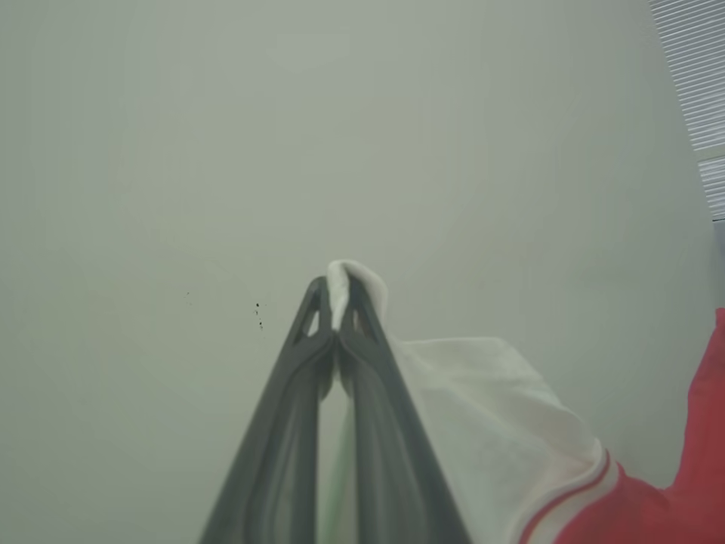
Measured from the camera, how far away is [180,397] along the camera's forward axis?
457 millimetres

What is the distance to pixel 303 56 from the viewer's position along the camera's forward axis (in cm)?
55.4

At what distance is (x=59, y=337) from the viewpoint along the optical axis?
42.4cm

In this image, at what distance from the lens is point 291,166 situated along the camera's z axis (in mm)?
535

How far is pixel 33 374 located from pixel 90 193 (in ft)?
0.756

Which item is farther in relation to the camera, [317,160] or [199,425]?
[317,160]

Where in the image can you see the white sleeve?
(485, 408)

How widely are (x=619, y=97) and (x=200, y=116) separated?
79.6 centimetres

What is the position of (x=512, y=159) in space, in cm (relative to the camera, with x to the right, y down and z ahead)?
(26.7, -20.1, 65.2)

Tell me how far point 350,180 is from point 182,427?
408 mm

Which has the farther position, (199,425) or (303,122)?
(303,122)

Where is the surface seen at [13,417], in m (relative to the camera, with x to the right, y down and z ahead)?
(-0.399, 0.167, 0.394)

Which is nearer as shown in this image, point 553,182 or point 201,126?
point 201,126

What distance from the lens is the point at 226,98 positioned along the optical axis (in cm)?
51.5

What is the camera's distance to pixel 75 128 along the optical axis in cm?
45.4

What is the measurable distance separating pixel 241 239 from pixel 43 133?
28.6cm

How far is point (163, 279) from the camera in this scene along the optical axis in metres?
0.472

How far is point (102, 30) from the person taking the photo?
471mm
